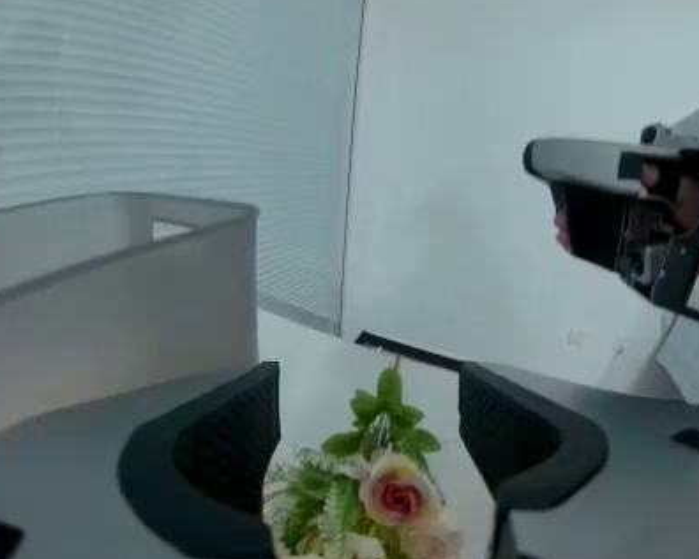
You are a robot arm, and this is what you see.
Query: How far does the surface at (484, 409) lie from the point of view of this shot? Tell me briefly.
Result: It's 0.072 m away.
Query: camera to the surface at (578, 330) distance pls
Tell me briefly.
Result: Roughly 0.973 m from the viewpoint.
Query: the camera and the surface at (601, 150) less than 0.051 m apart? Write 1 for yes and 0 for no.
Result: 0
Query: Looking at this photo, what's the depth of the surface at (415, 311)? Tell me briefly.
Result: 1.217 m.
Query: Depth reading at the surface at (502, 32)? Tell me briefly.
Result: Depth: 0.691 m.
